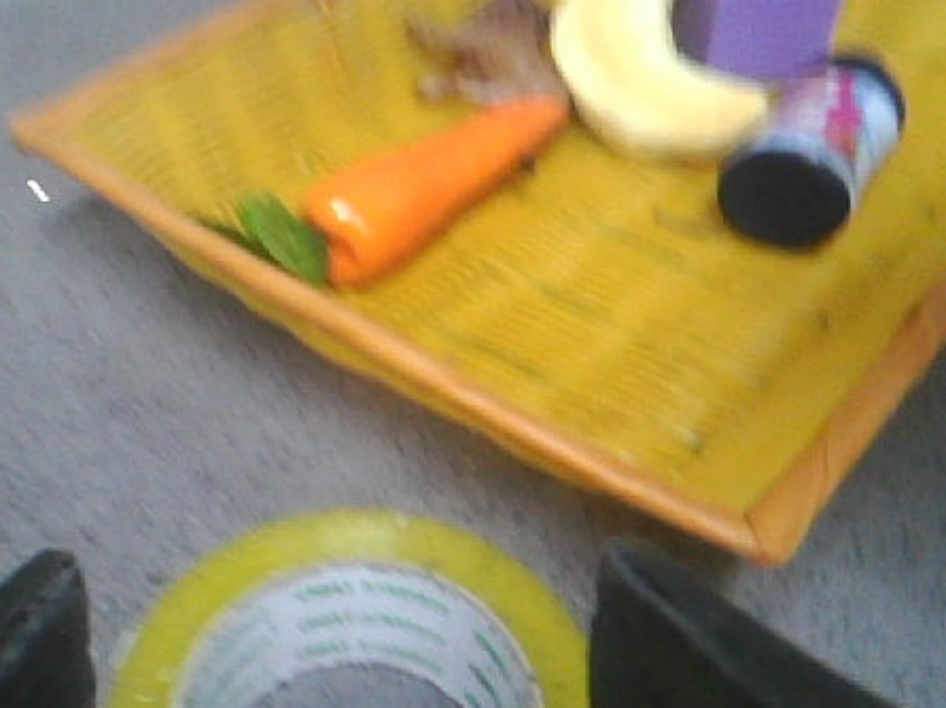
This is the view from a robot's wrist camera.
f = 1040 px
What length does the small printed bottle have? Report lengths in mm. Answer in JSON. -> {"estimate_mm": 85}
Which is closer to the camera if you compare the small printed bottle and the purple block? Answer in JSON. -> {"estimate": "small printed bottle"}
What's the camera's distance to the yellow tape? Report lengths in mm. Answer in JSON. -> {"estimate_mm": 260}
